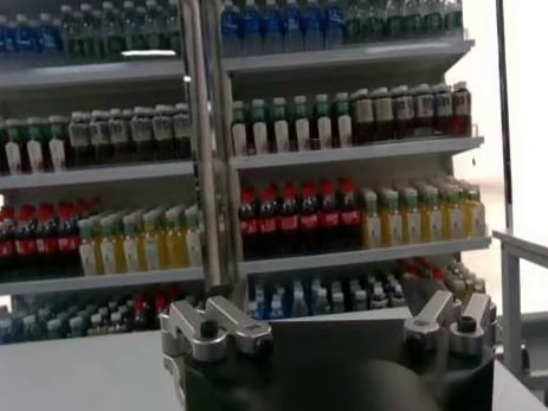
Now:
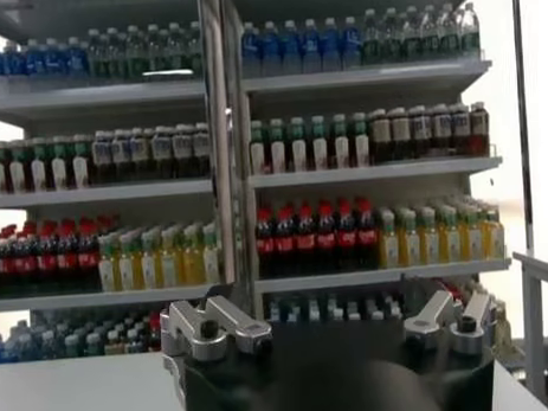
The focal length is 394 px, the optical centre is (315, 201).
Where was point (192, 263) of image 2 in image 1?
[175, 246]
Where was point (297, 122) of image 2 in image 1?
[279, 102]
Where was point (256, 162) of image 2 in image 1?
[238, 144]
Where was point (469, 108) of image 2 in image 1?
[451, 88]
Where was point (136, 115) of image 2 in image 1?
[114, 95]
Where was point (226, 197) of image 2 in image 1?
[208, 179]
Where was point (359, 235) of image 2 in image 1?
[342, 215]
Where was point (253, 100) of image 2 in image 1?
[235, 80]
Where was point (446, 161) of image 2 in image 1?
[429, 141]
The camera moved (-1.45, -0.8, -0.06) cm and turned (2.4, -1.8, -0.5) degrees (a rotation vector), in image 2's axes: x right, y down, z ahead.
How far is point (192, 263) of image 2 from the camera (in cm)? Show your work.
Match in image 1: (175, 246)
Lens distortion: small
Corrected for the turn = (175, 246) rotated by (-2.4, 1.8, 0.5) degrees = (188, 261)
Disparity in x = 188 − 192 = -4 px, too small to triangulate
Depth ≈ 135.5 cm
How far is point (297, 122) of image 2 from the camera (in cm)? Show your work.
Match in image 1: (279, 102)
Lens distortion: small
Corrected for the turn = (279, 102) rotated by (-2.4, 1.8, 0.5) degrees = (293, 119)
Disparity in x = 293 − 297 = -4 px, too small to triangulate
Depth ≈ 137.7 cm
